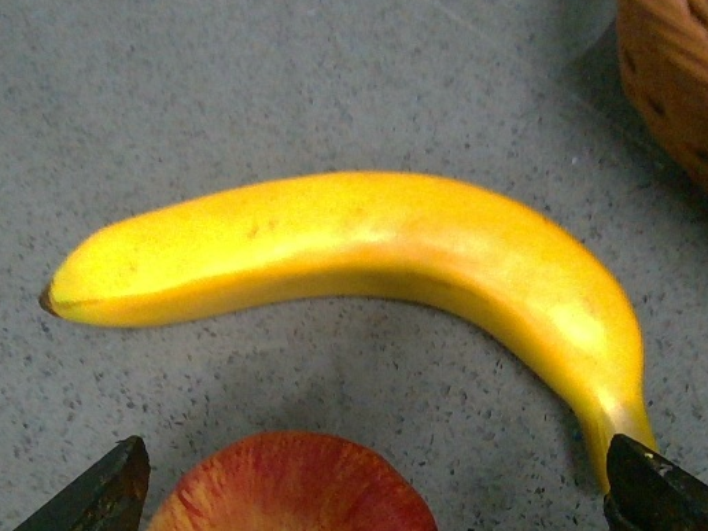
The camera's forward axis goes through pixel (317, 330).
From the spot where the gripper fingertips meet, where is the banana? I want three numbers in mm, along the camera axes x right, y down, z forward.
(29, -45, 54)

